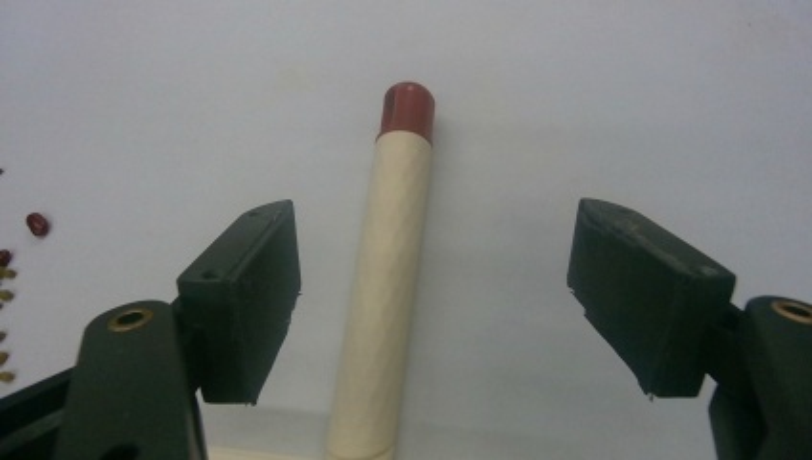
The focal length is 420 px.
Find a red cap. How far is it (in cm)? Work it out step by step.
Pixel: (406, 115)
Opposite edges: (383, 106), (434, 114)
Size in pixels = √((434 − 383)² + (114 − 106)²) = 52 px
Real size ≈ 2.1 cm
Depth = focal length × real size ÷ size in pixels = 420 × 2.1 ÷ 52 = 17.0 cm
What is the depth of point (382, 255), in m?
0.149
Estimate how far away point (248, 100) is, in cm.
21.7
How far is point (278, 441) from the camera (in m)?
0.136
